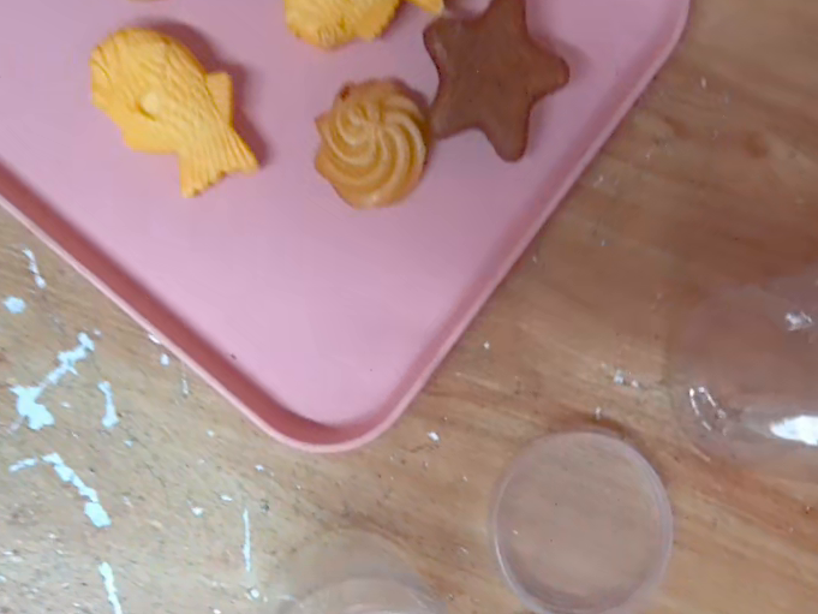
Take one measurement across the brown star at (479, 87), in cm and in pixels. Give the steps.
Physical size ≈ 4.7 cm
Edges: (431, 108), (557, 55)
Apparent size = √((557 − 431)² + (108 − 55)²) = 137 px
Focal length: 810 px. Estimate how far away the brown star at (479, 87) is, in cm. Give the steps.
Distance = focal length × physical size ÷ apparent size = 810 × 4.7 ÷ 137 = 27.8 cm
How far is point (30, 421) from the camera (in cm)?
29.0
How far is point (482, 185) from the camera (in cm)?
29.5
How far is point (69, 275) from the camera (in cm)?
29.1
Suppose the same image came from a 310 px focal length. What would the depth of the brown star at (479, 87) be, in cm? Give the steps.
Distance = focal length × physical size ÷ apparent size = 310 × 4.7 ÷ 137 = 10.6 cm
